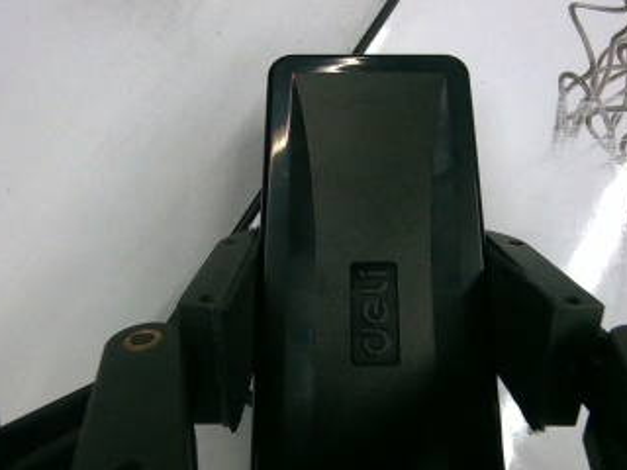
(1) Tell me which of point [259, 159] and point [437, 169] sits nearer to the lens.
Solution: Closer: point [437, 169]
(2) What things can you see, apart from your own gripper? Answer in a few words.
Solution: Black deli eraser, dark scribble, black line, white surface
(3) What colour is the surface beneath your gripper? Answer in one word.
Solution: White
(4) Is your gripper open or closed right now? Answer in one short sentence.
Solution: My gripper is closed around a black object.
